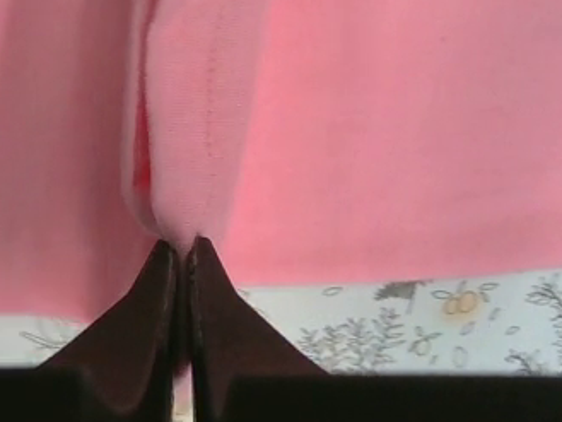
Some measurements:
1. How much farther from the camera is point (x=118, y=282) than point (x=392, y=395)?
Point (x=118, y=282) is 6.2 inches farther back.
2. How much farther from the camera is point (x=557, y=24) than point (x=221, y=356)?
Point (x=557, y=24) is 5.8 inches farther back.
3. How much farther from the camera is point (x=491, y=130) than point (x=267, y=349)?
Point (x=491, y=130) is 5.9 inches farther back.
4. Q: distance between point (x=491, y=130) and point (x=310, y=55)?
That's roughly 2.9 inches.
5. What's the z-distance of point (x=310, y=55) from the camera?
It's about 8.0 inches away.
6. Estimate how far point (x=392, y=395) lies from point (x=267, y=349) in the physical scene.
Just about 2.2 inches.
